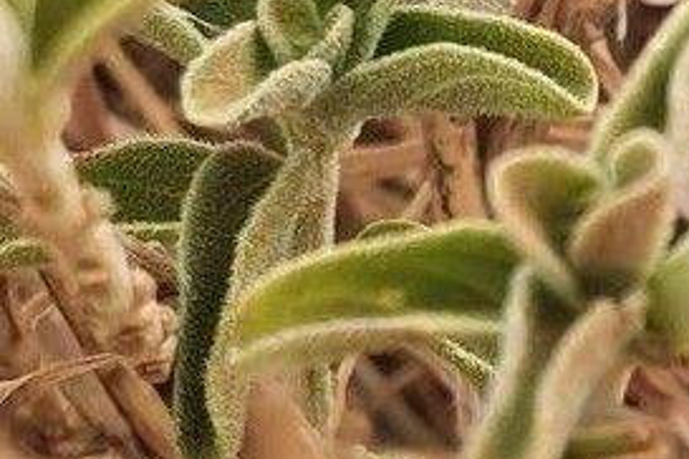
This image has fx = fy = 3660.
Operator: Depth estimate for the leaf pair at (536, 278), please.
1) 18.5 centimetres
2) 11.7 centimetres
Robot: 1)
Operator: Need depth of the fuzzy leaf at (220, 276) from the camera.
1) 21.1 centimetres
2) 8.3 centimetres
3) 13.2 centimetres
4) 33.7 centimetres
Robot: 1)
